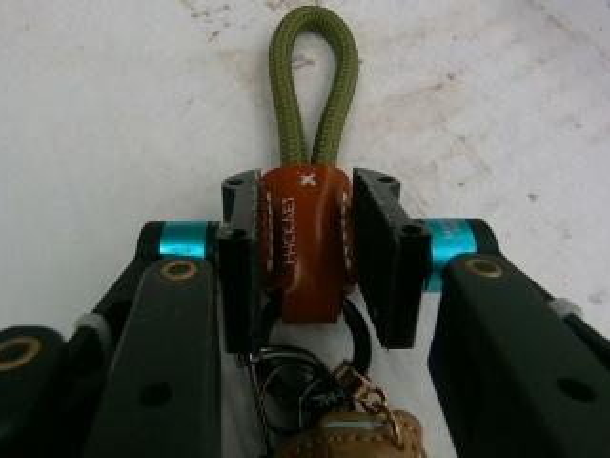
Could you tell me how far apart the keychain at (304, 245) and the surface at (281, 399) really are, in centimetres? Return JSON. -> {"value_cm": 3.4}
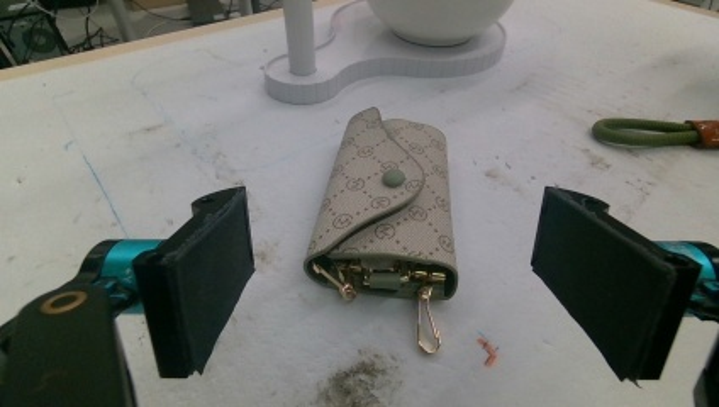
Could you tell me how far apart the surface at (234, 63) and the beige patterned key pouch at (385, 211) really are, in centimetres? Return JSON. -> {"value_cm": 23.3}
